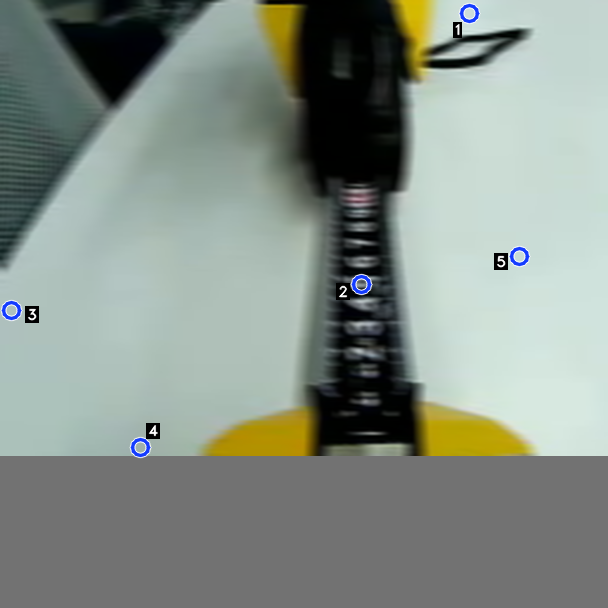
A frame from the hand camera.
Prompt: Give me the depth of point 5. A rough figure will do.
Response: 19 centimetres

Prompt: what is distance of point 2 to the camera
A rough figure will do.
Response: 15 centimetres

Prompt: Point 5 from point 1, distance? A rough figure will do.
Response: 30 centimetres

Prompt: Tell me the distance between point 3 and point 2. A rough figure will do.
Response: 17 centimetres

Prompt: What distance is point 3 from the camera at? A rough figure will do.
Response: 20 centimetres

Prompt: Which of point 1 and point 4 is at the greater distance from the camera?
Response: point 1

